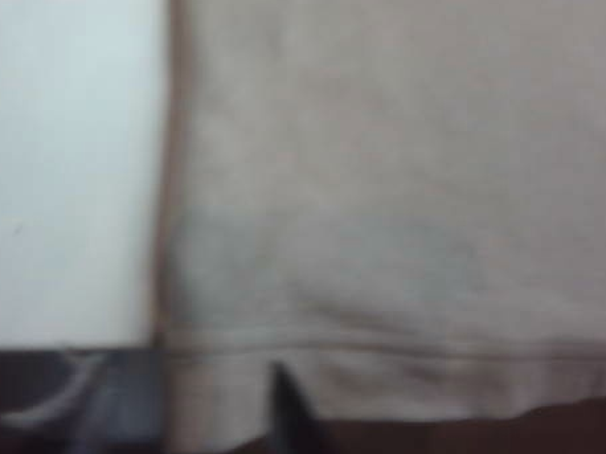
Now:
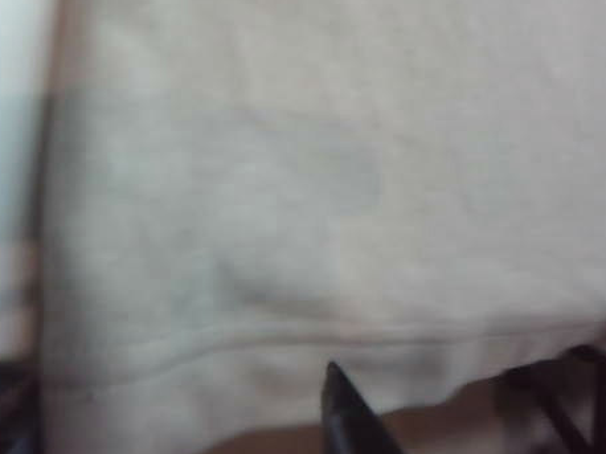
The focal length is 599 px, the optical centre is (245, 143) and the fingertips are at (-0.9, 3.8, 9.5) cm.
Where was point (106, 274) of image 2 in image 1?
[201, 283]
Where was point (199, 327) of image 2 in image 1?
[276, 326]
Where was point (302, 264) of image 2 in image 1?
[357, 286]
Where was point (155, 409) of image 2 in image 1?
[241, 378]
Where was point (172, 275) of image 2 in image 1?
[252, 286]
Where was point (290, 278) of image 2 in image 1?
[348, 297]
